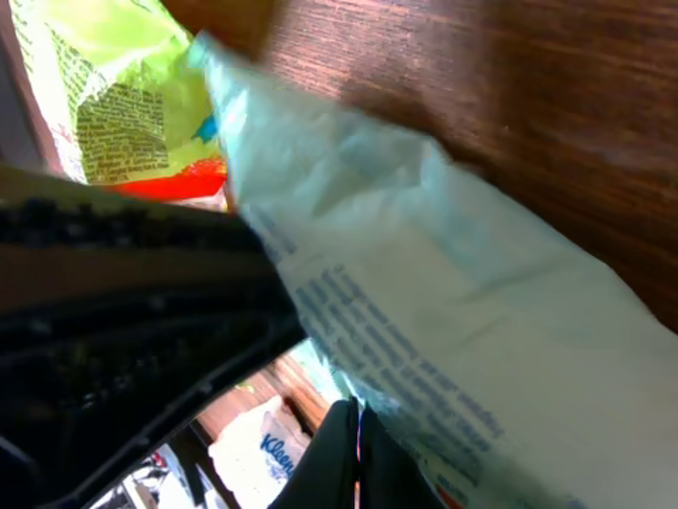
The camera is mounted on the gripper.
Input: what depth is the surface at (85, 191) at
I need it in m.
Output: Estimated at 0.080 m.
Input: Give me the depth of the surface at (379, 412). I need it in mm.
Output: Around 75 mm.
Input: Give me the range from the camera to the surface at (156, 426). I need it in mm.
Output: Somewhere near 88 mm.
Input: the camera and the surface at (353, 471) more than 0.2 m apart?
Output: No.
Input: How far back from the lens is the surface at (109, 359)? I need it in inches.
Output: Roughly 3.9 in from the viewpoint.
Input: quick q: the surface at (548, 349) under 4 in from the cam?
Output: Yes.
